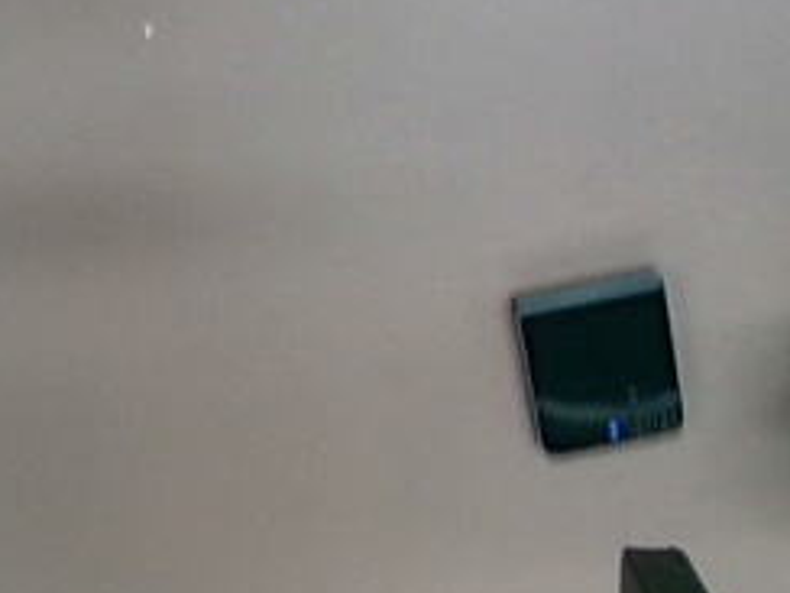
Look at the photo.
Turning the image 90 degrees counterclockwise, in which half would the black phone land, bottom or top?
Top.
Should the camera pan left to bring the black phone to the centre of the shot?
No.
